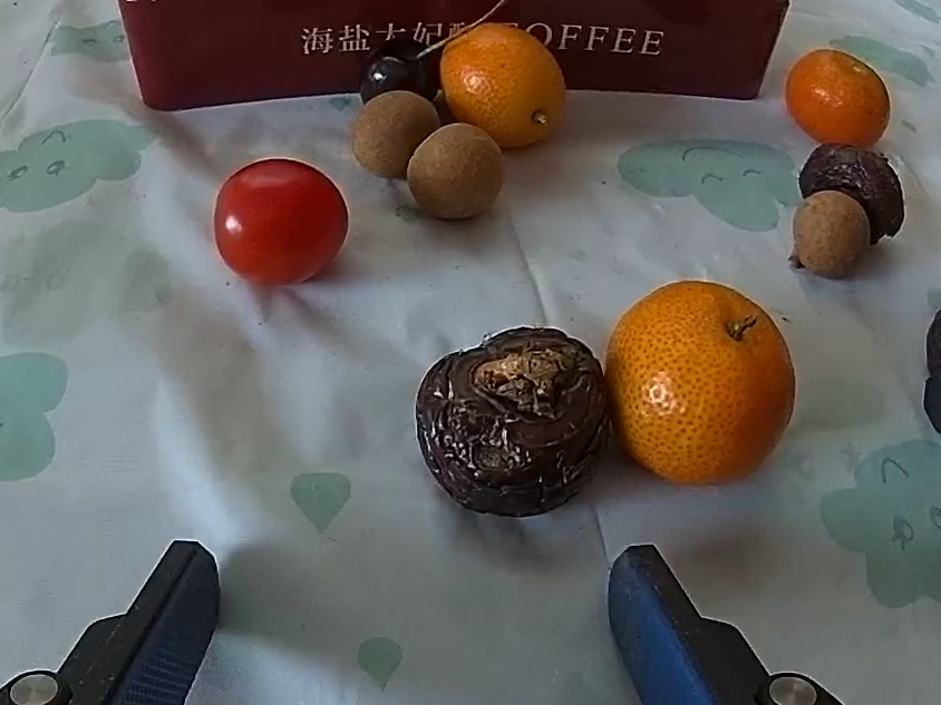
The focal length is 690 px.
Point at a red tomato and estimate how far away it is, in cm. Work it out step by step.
Position in the image: (281, 213)
Opposite edges: (214, 221), (347, 221)
Apparent size = 347 - 214 = 133 px
Physical size: about 3.0 cm
Distance from the camera = focal length * physical size / apparent size = 690 * 3.0 / 133 = 15.6 cm
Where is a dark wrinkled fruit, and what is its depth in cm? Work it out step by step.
Position in the image: (510, 414)
Opposite edges: (417, 432), (608, 414)
Apparent size = sqrt((608 - 417)^2 + (432 - 414)^2) = 192 px
Physical size: about 3.6 cm
Distance from the camera = focal length * physical size / apparent size = 690 * 3.6 / 192 = 12.9 cm
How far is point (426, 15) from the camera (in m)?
0.189
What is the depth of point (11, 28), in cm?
25.9
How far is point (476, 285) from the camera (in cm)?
16.4
